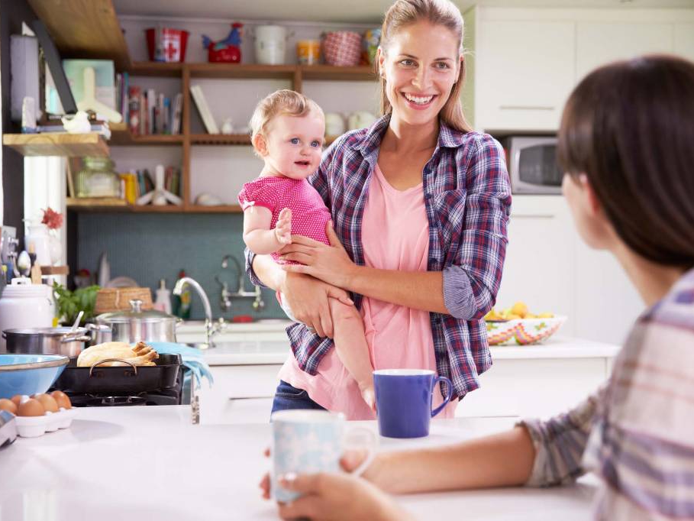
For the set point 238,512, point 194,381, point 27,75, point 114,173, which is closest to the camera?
point 238,512

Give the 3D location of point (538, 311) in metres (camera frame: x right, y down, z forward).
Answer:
(1.09, 0.29, 4.47)

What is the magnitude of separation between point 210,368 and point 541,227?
84.1 inches

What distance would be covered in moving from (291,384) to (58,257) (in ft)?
6.23

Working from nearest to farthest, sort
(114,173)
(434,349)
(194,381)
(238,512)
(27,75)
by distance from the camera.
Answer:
(238,512), (434,349), (194,381), (27,75), (114,173)

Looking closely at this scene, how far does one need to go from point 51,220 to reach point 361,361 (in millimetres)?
2077

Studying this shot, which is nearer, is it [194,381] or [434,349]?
[434,349]

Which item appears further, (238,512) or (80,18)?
(80,18)

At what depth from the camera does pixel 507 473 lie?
93cm

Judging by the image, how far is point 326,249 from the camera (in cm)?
161

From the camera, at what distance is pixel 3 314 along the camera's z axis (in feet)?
8.29

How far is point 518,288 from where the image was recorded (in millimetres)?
4418

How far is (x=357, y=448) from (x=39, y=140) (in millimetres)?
2458

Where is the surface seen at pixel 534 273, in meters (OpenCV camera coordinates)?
(1.05, 0.07, 4.43)

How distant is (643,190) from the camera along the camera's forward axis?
2.11ft

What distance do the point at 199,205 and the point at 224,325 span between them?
769 mm

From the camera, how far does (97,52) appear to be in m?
4.01

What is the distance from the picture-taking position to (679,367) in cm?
58

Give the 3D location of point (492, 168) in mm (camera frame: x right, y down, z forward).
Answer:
(287, -181, 1551)

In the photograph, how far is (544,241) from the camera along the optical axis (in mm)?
4415

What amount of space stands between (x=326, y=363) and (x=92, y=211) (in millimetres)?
3224

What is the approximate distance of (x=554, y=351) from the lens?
3.23 metres
